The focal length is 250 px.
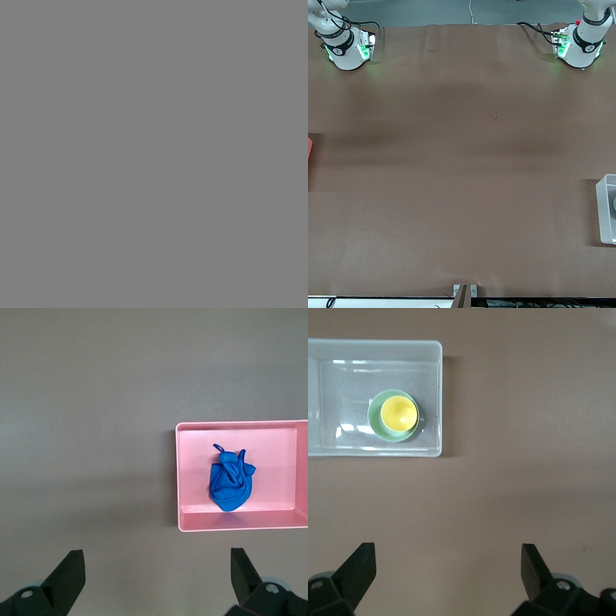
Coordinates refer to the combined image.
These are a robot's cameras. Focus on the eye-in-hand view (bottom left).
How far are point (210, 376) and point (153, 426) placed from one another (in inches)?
7.31

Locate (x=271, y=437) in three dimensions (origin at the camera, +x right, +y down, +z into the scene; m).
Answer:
(0.298, -0.063, 0.605)

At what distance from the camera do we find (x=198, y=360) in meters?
0.599

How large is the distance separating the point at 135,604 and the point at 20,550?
34.0cm

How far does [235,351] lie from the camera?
590mm

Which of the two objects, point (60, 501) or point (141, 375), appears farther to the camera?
point (60, 501)

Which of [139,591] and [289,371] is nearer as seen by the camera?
[289,371]

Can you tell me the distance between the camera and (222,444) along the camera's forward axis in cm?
61.7

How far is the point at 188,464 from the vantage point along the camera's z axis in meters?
0.629

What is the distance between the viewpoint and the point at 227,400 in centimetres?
60.4

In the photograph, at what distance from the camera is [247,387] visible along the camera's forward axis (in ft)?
1.957

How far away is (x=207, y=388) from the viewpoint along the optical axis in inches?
23.80

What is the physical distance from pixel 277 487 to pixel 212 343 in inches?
15.63

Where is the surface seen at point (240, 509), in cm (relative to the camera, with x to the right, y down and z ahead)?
(22.6, 12.3, 63.1)

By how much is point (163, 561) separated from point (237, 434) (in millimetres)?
388

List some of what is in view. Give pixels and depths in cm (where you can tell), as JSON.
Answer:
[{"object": "pink bin", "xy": [250, 425]}, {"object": "bunched royal-blue cloth", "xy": [230, 482], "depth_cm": 58.2}]

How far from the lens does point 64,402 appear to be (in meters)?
0.635
